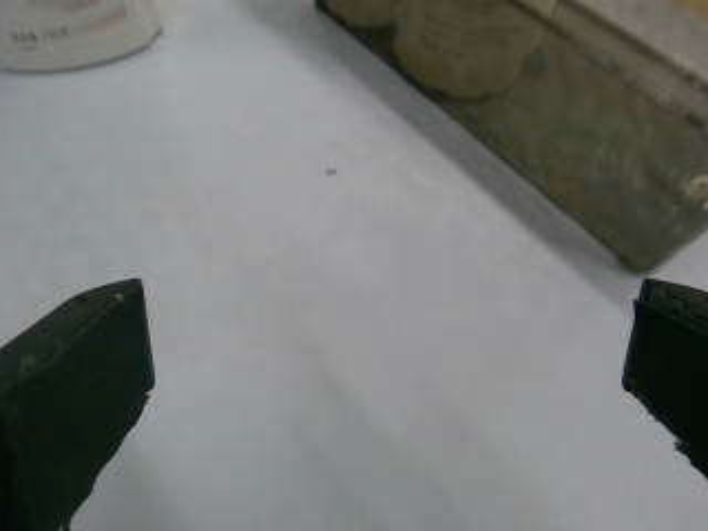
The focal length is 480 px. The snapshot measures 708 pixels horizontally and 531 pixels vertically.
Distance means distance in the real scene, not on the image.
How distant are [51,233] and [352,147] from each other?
151 millimetres

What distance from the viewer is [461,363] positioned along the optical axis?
19.8cm

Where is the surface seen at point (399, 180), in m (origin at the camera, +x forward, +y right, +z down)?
(0.244, 0.023, -0.043)

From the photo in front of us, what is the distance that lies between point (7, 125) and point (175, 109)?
3.48 inches

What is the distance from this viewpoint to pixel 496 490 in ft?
0.577

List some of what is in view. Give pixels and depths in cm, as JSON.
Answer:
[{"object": "basket", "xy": [587, 122], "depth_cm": 19.6}]

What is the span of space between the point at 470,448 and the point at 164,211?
0.171 meters

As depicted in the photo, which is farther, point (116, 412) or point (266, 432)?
point (266, 432)

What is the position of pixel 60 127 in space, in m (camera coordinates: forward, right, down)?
(0.252, -0.157, -0.074)

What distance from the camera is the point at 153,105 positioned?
26.3 cm

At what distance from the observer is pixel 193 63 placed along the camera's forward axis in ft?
0.919

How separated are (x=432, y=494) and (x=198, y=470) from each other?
0.086 meters

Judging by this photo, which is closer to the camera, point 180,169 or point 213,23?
point 180,169

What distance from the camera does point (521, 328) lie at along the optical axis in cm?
20.7

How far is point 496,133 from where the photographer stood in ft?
0.790

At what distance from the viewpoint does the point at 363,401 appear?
0.189 m

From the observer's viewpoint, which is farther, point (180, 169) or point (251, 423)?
point (180, 169)

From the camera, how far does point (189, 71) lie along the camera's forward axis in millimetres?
277
